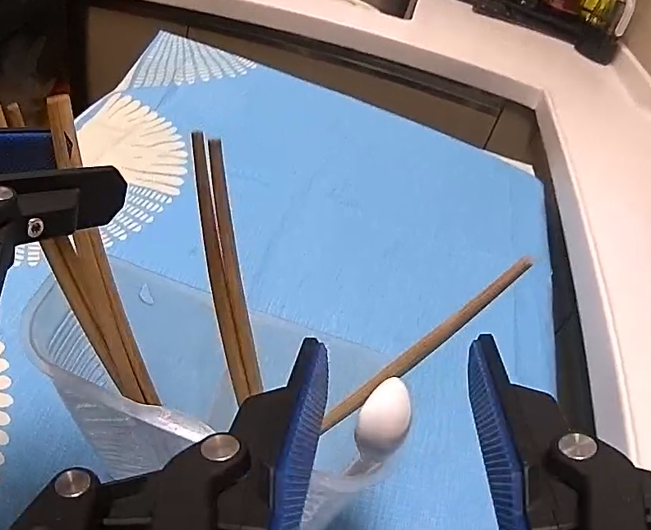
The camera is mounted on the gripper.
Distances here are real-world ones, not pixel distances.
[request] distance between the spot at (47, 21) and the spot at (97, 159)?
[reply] 54.8 centimetres
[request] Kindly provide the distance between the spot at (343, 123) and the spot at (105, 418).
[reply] 44.8 centimetres
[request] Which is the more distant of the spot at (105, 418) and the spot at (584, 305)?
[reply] The spot at (584, 305)
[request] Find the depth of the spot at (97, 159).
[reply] 45.8 centimetres
